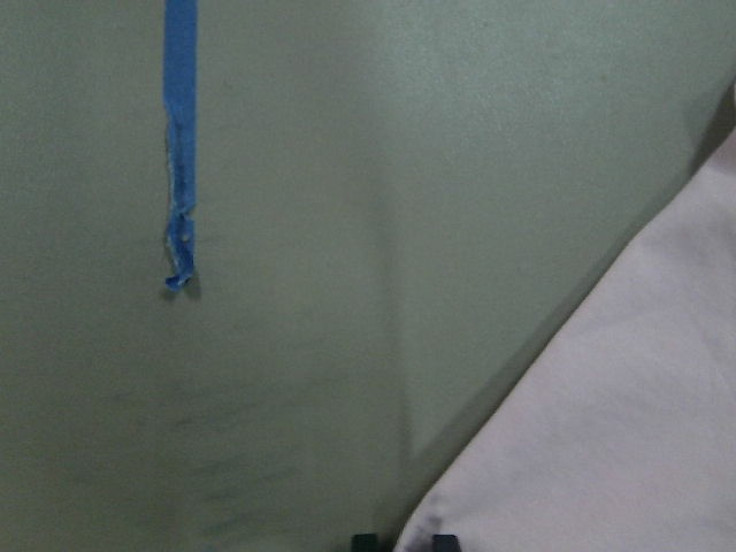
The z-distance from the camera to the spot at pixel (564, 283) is 0.173 m.
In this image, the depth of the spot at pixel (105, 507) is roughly 0.157 m.
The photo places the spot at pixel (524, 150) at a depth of 0.176 m.
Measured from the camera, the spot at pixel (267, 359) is 0.165 m away.
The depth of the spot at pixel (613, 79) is 0.182 m.
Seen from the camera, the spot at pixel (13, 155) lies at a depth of 0.159 m.
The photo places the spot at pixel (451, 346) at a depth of 0.168 m.
